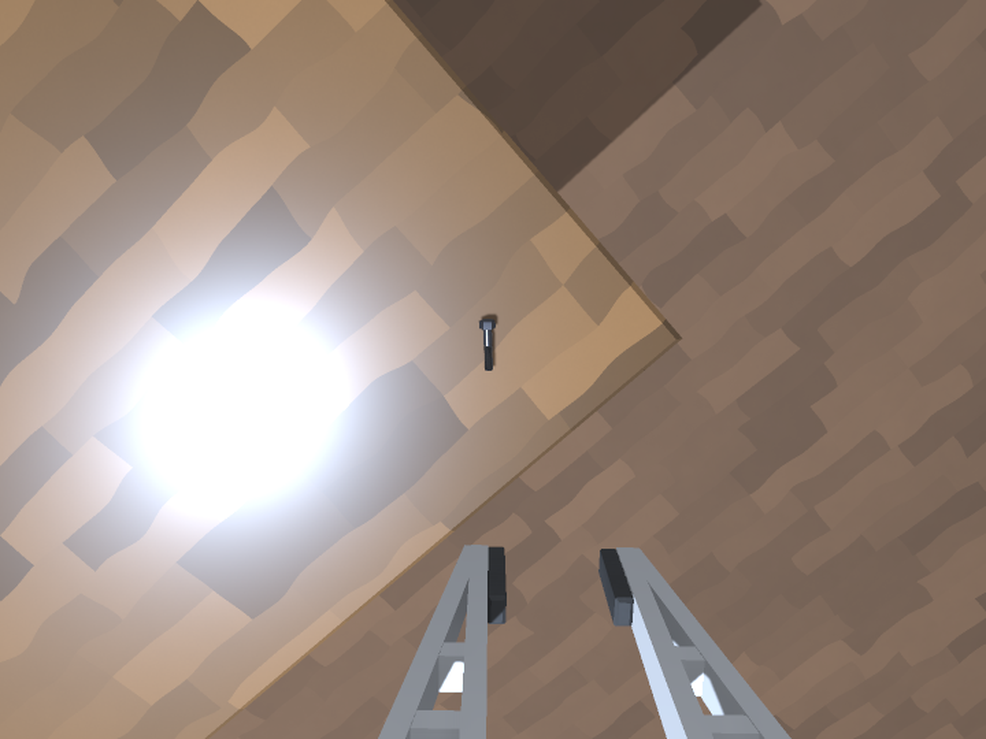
> gripper to the bolt at <488, 344>: go left or go right?
left
> what move, relative to the hand itself, reaches pixel <563, 337>
In centimetres, please.
right 1.5, up 0.7, forward 14.1
> how far forward must the claw go to be level with pixel <193, 542>
In centimetres, please.
14.0
> For the TCP to reach pixel <76, 621>, what translation is needed in the TCP frame, in centimetres?
left 16.1, down 9.9, forward 13.9
> Is pixel <193, 542> on the gripper's right or left side?
left
> In the camera on the hand, the bolt at <488, 344> is how much up or down from the gripper center line, in centimetres?
up 0.5
> What's the along-axis gap between the gripper tips and the bolt at <488, 344>, in centimetres?
13.6
